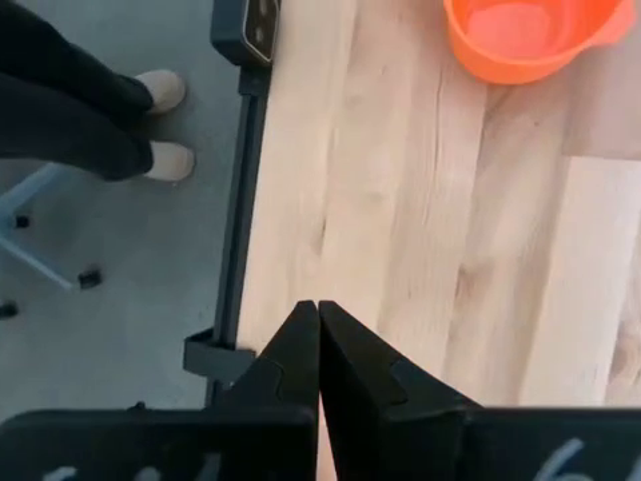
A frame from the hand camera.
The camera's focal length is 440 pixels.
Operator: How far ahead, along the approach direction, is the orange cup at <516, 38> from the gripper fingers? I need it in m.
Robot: 0.200
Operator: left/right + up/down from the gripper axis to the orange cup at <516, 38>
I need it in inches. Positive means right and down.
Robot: (+5.4, -3.2)
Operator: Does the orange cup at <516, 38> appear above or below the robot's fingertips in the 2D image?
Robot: above
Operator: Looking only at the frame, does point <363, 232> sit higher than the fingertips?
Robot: yes
